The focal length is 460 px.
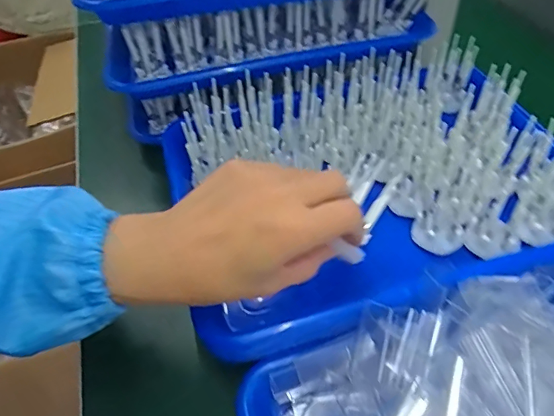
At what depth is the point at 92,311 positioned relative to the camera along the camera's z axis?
26.4 centimetres

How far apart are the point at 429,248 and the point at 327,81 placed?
0.568 feet

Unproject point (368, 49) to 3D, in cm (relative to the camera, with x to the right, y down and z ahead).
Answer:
(8.6, -15.0, 43.8)

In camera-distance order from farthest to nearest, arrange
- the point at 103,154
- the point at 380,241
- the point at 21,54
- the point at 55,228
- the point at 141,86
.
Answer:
the point at 21,54 > the point at 103,154 > the point at 141,86 > the point at 380,241 > the point at 55,228

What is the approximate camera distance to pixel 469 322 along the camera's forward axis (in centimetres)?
28.4

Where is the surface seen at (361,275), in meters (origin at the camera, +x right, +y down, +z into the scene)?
(0.068, 0.054, 0.371)

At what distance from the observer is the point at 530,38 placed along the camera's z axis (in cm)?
105.4

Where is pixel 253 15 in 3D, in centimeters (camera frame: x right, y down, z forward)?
(-2.3, -18.2, 43.9)

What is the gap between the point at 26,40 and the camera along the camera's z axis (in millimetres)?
1082

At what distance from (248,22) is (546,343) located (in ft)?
1.18

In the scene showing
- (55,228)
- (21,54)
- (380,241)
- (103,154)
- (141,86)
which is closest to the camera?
(55,228)

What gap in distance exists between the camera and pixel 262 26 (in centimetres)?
45.5

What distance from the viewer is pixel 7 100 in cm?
113.4

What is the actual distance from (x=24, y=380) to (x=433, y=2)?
651 millimetres

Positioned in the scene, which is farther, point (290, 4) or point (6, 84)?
point (6, 84)

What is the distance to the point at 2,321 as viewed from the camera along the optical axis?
0.25 meters

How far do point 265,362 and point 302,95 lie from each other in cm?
23.7

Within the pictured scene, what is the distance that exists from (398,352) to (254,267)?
10.5 centimetres

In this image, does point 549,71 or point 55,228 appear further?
point 549,71

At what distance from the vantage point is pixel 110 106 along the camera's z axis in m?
0.62

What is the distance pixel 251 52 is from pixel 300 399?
338 millimetres

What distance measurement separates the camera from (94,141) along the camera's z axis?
0.65 metres

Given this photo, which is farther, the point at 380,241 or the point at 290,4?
the point at 290,4
